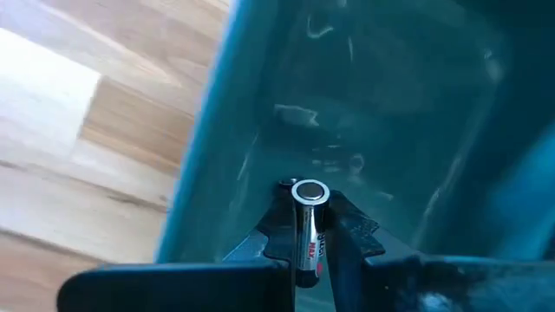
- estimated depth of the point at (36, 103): 12.6 centimeters.
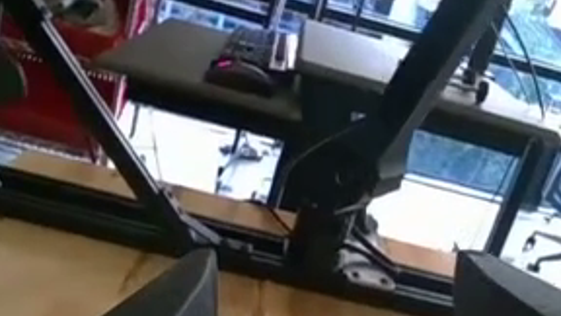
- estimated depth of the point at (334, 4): 341.6 centimeters.
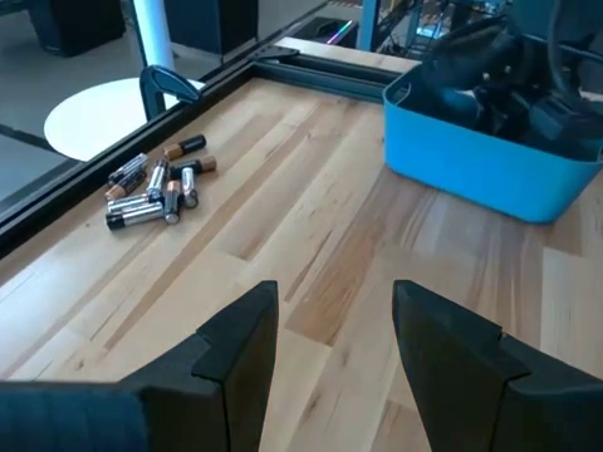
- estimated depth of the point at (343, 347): 27.9 centimeters.
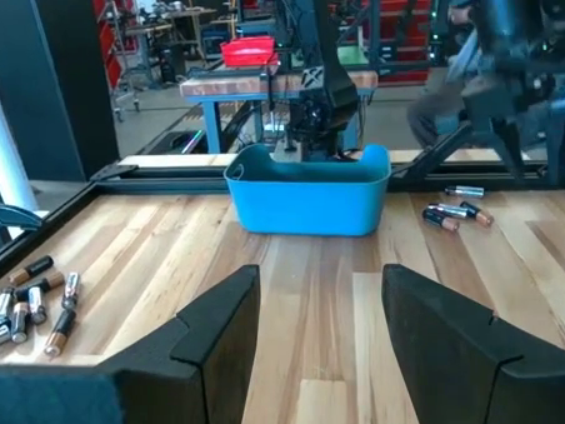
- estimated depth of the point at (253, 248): 50.0 centimeters.
